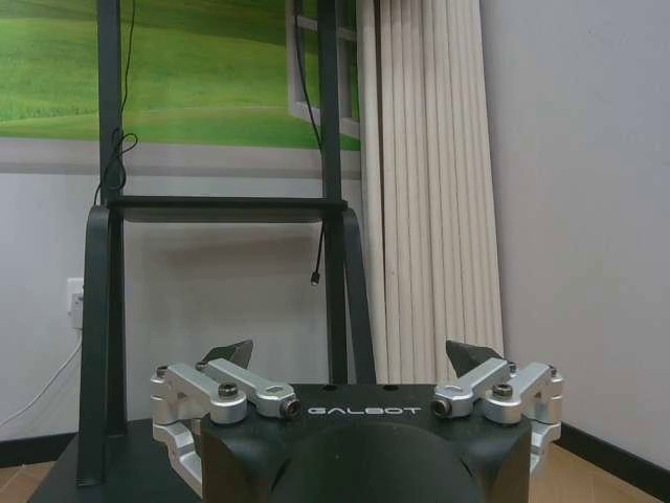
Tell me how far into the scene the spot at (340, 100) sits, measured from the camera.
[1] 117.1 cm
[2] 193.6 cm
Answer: 1
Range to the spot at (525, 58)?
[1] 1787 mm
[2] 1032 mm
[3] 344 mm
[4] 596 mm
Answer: 2
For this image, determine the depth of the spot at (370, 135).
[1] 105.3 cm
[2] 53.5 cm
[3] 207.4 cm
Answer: 1
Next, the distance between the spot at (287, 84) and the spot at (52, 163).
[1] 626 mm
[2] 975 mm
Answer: 1
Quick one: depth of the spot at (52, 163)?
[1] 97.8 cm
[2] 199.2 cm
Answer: 1
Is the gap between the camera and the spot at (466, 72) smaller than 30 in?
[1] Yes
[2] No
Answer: 2
